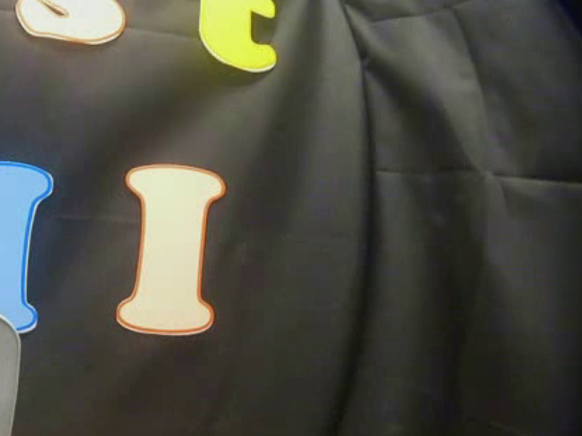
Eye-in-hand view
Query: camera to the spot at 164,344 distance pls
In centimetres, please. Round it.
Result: 66 centimeters.
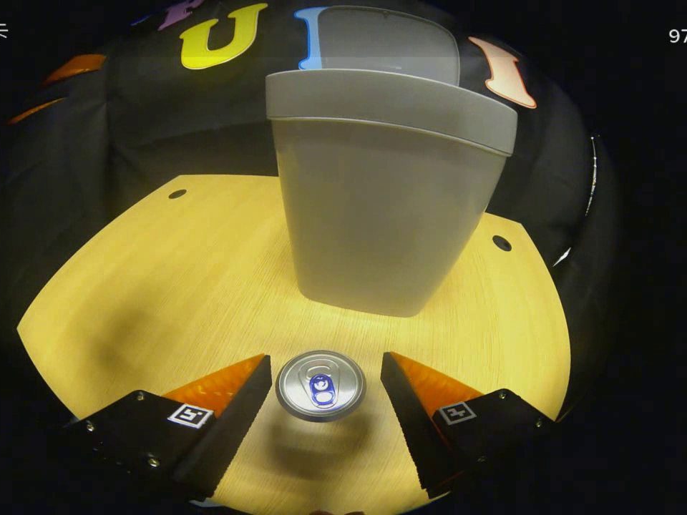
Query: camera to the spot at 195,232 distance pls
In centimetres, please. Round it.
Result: 36 centimeters.
